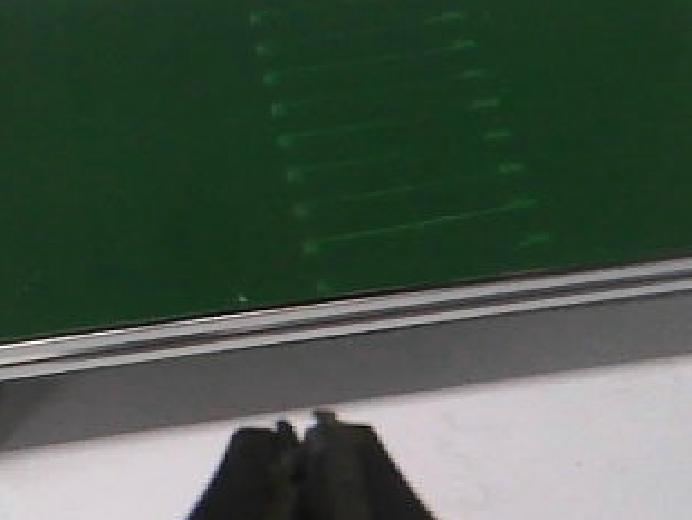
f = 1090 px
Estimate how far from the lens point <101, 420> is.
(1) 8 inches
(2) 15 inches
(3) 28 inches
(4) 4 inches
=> 2
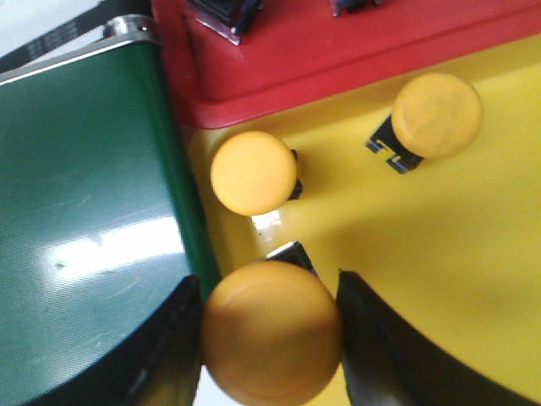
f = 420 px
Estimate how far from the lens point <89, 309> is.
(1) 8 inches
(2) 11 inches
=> 1
